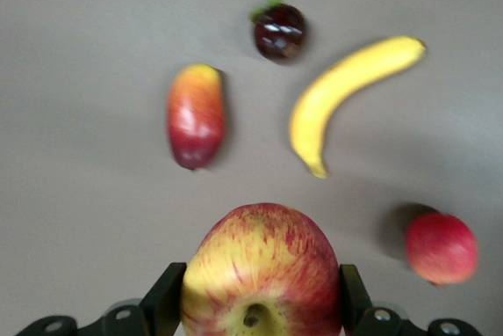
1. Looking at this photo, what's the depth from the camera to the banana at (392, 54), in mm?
Somewhere near 362 mm.
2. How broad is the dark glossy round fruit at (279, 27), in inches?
2.2 in wide.
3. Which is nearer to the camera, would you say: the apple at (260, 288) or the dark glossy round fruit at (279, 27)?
Going with the apple.
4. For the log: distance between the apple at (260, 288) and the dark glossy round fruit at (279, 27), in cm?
Approximately 29.1 cm.
